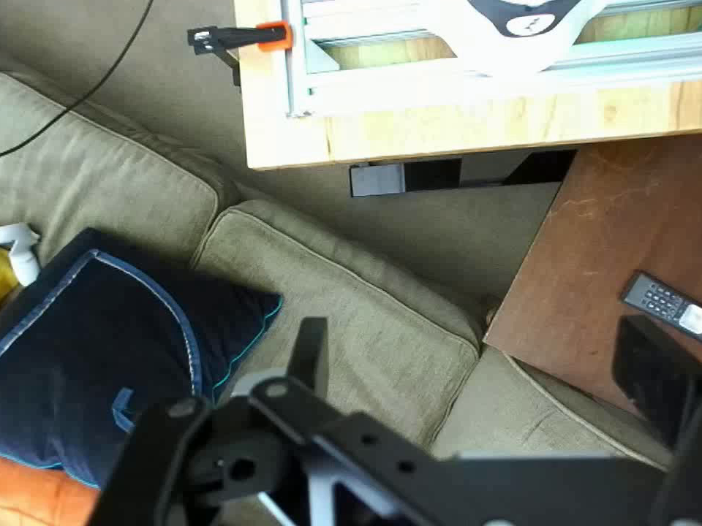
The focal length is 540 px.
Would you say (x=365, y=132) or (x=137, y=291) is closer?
(x=365, y=132)

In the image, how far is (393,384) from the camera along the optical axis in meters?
1.003

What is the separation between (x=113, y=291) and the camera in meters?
1.006

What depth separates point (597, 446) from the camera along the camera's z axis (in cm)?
68.7

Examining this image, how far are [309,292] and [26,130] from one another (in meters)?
0.732

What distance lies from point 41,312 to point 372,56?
2.430ft

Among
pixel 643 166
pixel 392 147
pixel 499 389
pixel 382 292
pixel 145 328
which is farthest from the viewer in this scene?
pixel 382 292

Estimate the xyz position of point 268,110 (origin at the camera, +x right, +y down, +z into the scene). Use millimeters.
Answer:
(-94, -175, 619)

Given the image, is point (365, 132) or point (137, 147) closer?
point (365, 132)

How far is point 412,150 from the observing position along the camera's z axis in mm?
590

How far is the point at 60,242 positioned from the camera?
1219mm

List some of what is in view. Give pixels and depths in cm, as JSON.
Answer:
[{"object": "dark brown table", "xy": [692, 212], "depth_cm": 74.0}]

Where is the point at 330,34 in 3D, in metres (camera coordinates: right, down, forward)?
(-0.022, -0.250, 0.590)

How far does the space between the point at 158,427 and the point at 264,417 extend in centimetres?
2.0

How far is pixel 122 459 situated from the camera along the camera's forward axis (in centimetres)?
9.5

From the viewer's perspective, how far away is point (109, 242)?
3.640 feet

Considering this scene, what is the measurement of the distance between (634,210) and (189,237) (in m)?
0.861

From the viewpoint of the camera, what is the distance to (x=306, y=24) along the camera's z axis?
595 mm
